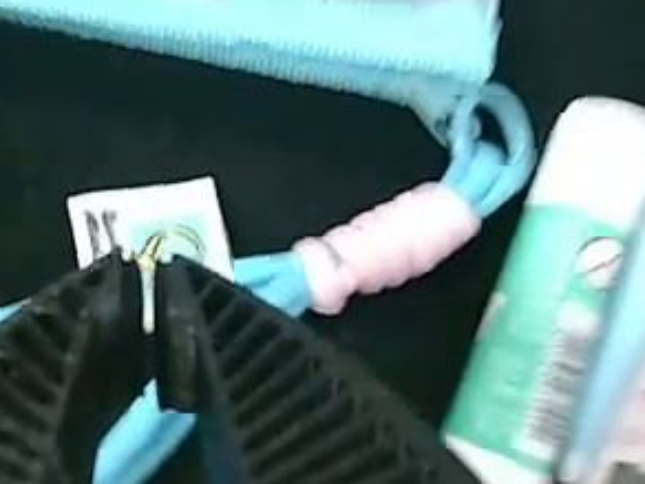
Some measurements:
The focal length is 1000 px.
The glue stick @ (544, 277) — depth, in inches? Depth: 7.9 inches.
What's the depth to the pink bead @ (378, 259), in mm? It's roughly 204 millimeters from the lens.
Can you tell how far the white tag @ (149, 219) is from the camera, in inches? It's 8.1 inches away.
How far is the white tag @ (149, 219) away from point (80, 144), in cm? About 2.2 centimeters apart.
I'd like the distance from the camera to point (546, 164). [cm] Estimated at 21.1 centimeters.
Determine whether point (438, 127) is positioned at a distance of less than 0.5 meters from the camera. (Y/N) Y
